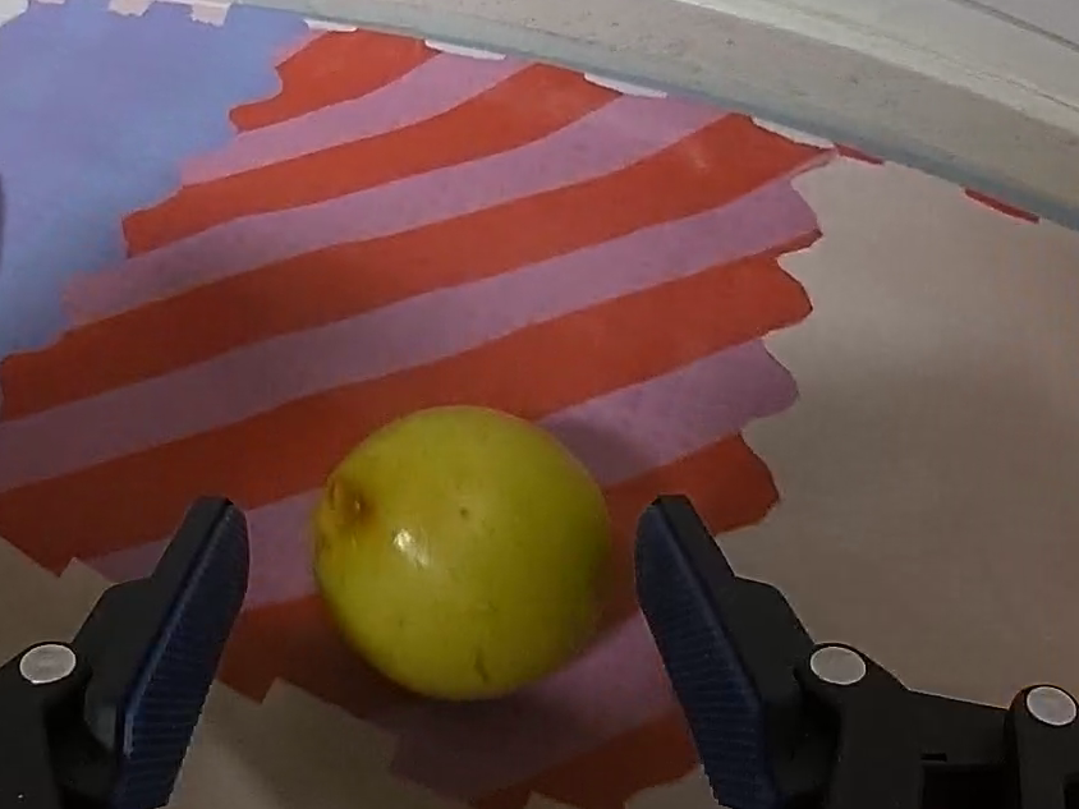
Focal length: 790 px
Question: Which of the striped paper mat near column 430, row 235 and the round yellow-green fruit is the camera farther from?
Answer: the striped paper mat

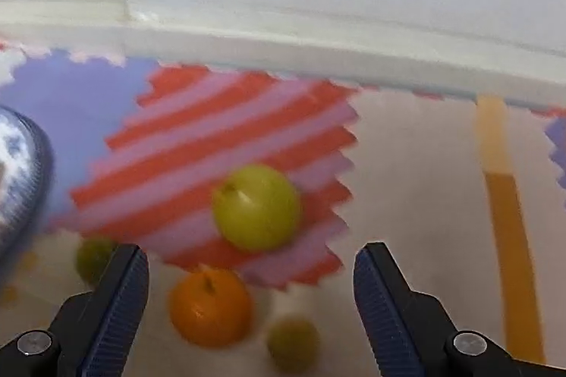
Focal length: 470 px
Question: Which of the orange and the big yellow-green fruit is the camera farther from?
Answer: the big yellow-green fruit

